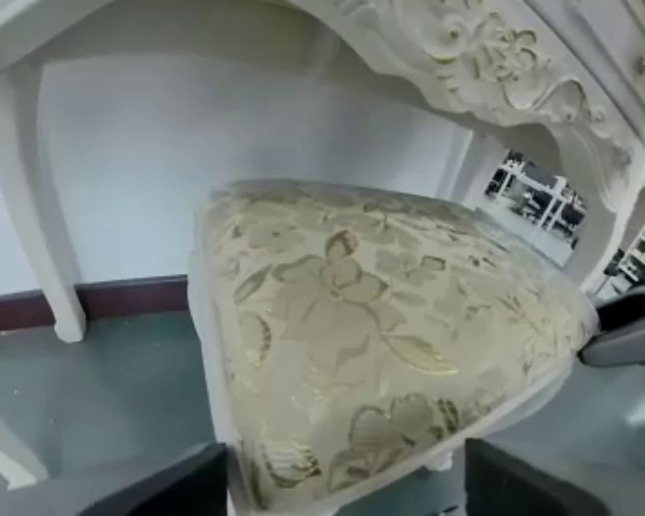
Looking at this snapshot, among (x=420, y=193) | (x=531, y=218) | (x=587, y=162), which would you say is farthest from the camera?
(x=531, y=218)

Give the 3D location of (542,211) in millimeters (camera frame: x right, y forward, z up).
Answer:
(4389, 4619, 1129)

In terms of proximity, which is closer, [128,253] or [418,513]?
[418,513]

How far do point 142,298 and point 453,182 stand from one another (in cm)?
81.3

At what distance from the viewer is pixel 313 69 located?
464 millimetres

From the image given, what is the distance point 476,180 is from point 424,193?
0.479ft

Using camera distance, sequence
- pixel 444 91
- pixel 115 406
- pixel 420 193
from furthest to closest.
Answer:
pixel 420 193 > pixel 115 406 > pixel 444 91

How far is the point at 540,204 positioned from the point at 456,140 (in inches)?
228.46

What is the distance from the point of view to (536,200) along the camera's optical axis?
15.629 feet

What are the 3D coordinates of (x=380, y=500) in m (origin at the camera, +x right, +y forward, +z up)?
(0.092, 0.351, -0.416)

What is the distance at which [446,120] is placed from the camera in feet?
2.022

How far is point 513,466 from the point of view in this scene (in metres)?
0.046

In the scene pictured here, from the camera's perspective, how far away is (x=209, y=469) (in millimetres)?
59

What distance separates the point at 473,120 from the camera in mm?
500

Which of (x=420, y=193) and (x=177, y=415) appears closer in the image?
(x=177, y=415)

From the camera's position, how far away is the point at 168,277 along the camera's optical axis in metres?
0.587

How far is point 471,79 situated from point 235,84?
1.398 feet

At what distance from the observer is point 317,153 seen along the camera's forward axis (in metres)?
0.565

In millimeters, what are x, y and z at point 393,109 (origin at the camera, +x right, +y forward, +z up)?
(144, 561, 324)

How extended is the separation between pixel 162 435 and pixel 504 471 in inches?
21.25

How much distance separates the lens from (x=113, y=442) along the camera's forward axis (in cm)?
35.4

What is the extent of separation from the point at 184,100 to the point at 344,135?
0.998ft

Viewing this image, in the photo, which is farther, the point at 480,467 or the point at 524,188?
the point at 524,188
